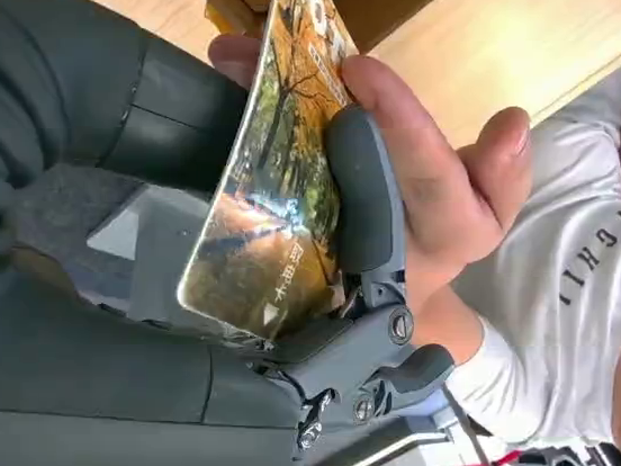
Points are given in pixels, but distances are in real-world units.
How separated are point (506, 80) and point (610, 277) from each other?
37.7 centimetres

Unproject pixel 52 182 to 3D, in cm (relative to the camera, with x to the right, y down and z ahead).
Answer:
(-64.5, -12.6, 128.2)

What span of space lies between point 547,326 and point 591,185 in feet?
0.805

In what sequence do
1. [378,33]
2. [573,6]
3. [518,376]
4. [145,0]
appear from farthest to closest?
[518,376], [573,6], [145,0], [378,33]

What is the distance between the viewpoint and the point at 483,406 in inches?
23.67

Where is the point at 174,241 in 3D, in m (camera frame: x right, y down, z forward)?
(-0.368, 0.024, 1.378)

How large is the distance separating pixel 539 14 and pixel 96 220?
1.317 meters

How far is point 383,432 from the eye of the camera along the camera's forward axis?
4.965 metres

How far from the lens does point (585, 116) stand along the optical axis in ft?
2.459

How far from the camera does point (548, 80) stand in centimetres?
45.2

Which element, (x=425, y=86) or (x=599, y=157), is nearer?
(x=425, y=86)

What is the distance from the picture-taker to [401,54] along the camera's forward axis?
0.373 metres

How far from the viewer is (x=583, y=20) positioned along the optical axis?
0.405m

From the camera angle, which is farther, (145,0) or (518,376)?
(518,376)

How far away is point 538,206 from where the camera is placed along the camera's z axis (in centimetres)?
69.5

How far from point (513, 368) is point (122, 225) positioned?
3.852 feet

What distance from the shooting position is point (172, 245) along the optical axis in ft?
4.479

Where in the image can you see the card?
(273, 181)
